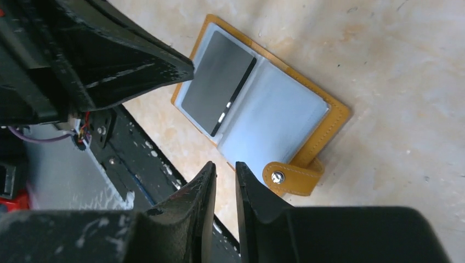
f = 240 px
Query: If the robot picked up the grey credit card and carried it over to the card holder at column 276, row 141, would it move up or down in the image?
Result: down
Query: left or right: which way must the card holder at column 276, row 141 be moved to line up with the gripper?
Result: left
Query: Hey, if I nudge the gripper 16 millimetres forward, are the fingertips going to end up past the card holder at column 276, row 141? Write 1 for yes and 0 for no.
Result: 0
